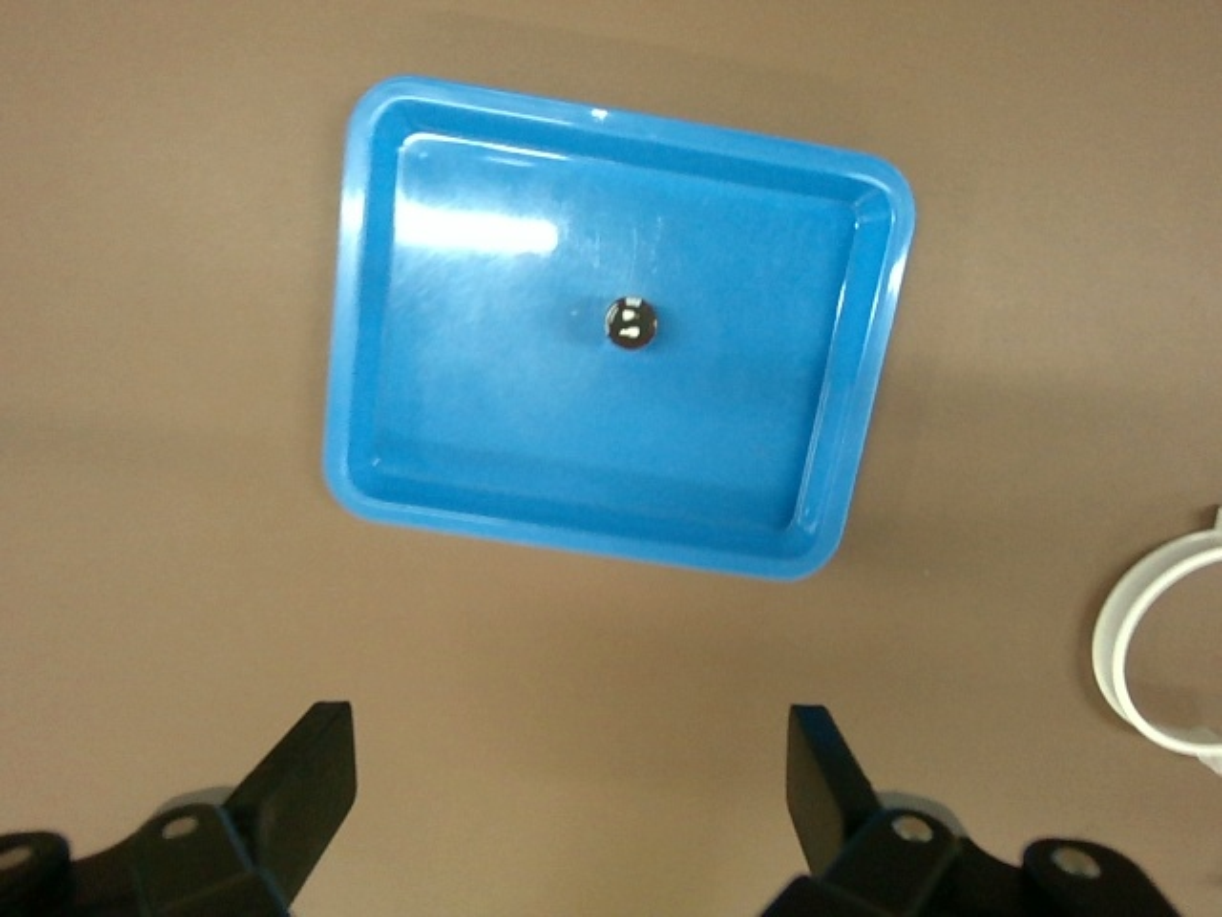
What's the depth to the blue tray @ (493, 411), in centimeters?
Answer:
48.5
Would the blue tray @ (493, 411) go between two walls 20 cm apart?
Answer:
no
